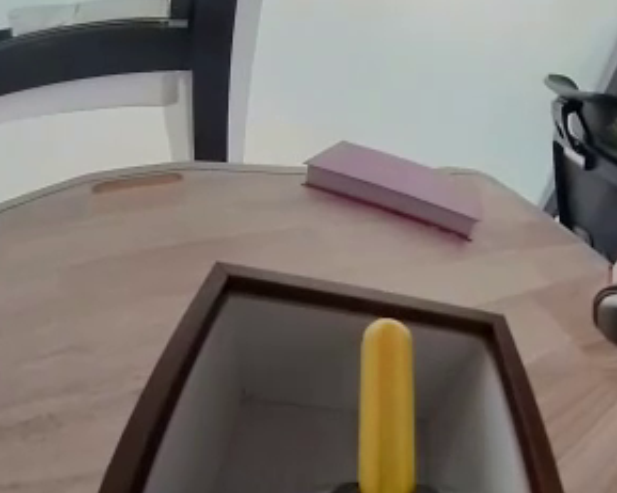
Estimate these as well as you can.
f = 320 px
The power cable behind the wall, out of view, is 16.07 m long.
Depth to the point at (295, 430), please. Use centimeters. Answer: Approximately 16.0 cm.
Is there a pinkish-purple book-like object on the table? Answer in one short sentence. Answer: Yes, a pinkish-purple book-like object is lying on the table.
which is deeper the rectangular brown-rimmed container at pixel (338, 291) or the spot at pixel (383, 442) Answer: The rectangular brown-rimmed container.
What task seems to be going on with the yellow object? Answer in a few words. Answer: Placing it in or taking it from a box
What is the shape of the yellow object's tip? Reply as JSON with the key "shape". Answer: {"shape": "rounded"}
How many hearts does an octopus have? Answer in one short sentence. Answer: An octopus has three hearts.
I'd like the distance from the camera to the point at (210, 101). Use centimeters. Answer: Approximately 69.2 cm.
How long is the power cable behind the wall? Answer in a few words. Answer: 16.07 m long
